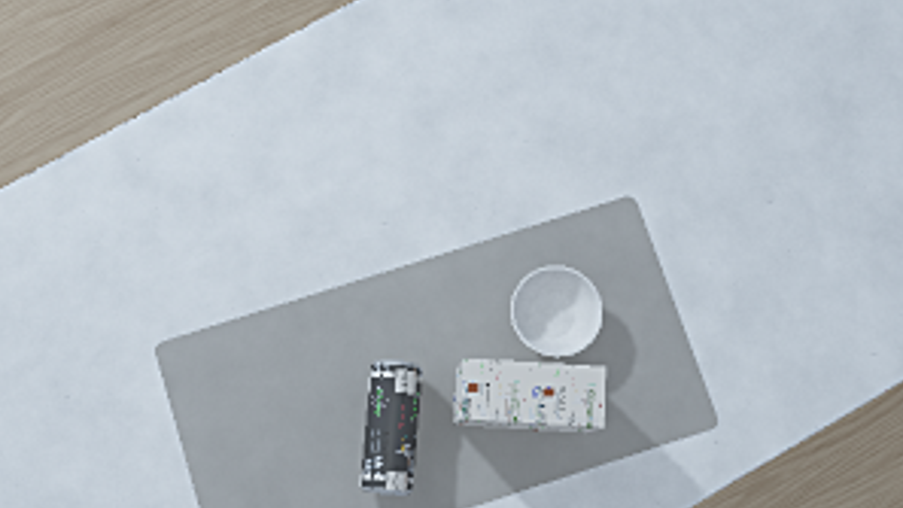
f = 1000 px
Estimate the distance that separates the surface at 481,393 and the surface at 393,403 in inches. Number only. 4
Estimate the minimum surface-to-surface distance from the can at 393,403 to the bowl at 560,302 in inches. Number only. 4
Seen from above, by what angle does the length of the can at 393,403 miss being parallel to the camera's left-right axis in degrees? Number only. 86
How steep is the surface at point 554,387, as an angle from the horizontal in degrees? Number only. 0
